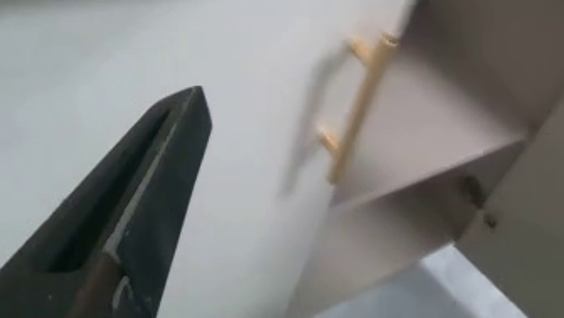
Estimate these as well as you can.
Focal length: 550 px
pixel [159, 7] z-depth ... 23.8 centimetres
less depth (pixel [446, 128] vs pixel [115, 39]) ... pixel [115, 39]
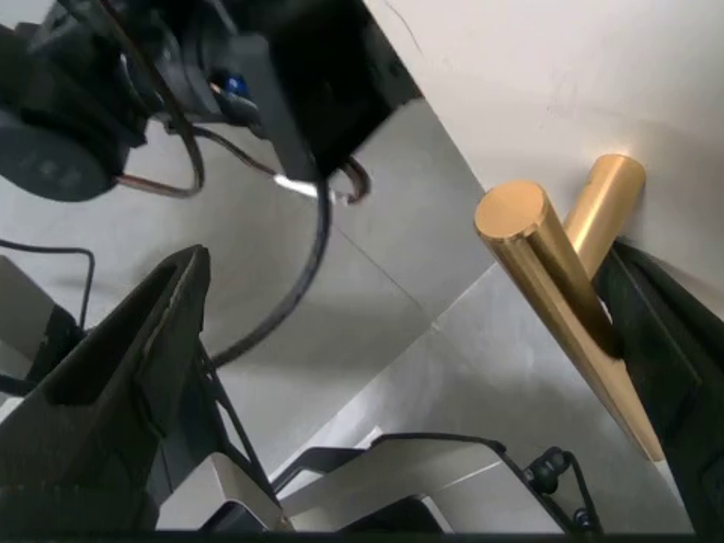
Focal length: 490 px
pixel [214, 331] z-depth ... 74.0 centimetres
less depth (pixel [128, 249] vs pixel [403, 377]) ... pixel [128, 249]
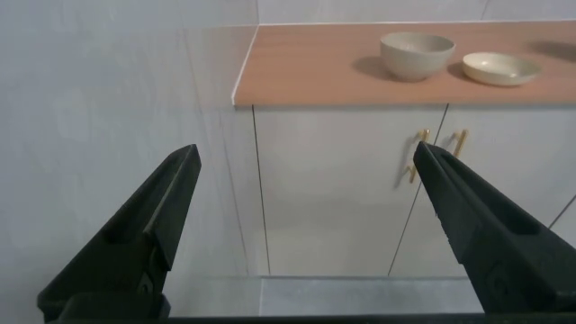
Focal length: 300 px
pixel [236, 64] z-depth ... 57.6 centimetres
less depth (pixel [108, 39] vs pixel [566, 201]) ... pixel [108, 39]
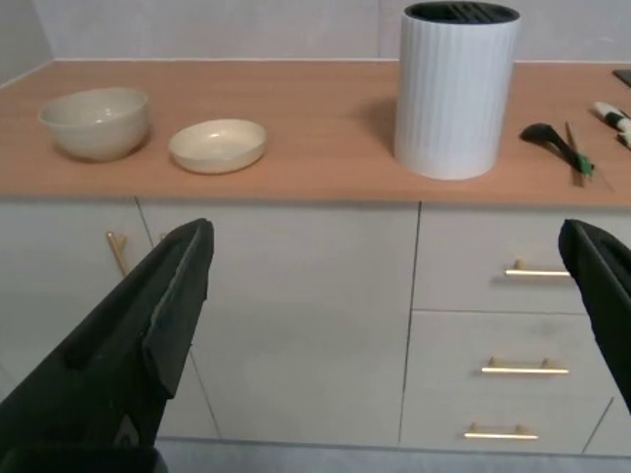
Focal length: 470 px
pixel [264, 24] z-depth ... 101.6 centimetres
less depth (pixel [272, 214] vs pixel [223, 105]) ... pixel [272, 214]
